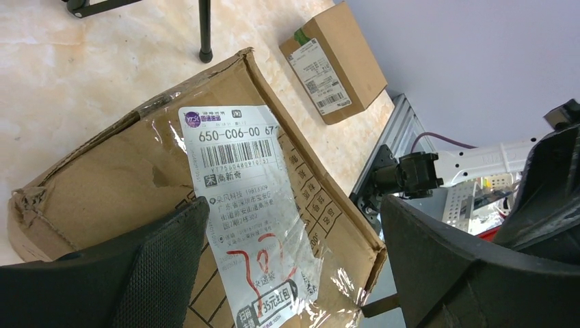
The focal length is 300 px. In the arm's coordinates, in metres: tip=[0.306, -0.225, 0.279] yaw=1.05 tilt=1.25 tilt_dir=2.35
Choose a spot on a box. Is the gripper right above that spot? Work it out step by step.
Box: pixel (327, 52)
Where the gripper would land: (260, 208)
Gap right in the image ~ 0.215 m
Gap up in the image ~ 0.295 m
Image right, in the arm's axes = (cos(yaw), sin(yaw)) = (cos(1.05), sin(1.05)) = (0.498, 0.867)
Image up, in the arm's axes = (-sin(yaw), cos(yaw)) = (-0.867, 0.498)
Move = gap right * image right + gap up * image up = 0.215 * (0.498, 0.867) + 0.295 * (-0.867, 0.498) = (-0.149, 0.333) m
New position = tip + move = (0.306, -0.225) + (-0.149, 0.333) = (0.157, 0.108) m
Length of the move = sqrt((-0.149)**2 + 0.333**2) = 0.365 m
Lined up (within 0.02 m)? 0.365 >= 0.02, so no
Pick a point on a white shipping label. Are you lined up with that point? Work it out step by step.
White shipping label: pixel (308, 59)
Where the gripper would land: (260, 208)
Gap right in the image ~ 0.207 m
Gap up in the image ~ 0.300 m
Image right, in the arm's axes = (cos(yaw), sin(yaw)) = (cos(1.05), sin(1.05)) = (0.498, 0.867)
Image up, in the arm's axes = (-sin(yaw), cos(yaw)) = (-0.867, 0.498)
Move = gap right * image right + gap up * image up = 0.207 * (0.498, 0.867) + 0.300 * (-0.867, 0.498) = (-0.157, 0.329) m
New position = tip + move = (0.306, -0.225) + (-0.157, 0.329) = (0.149, 0.104) m
Length of the move = sqrt((-0.157)**2 + 0.329**2) = 0.365 m
Lined up (within 0.02 m)? 0.365 >= 0.02, so no
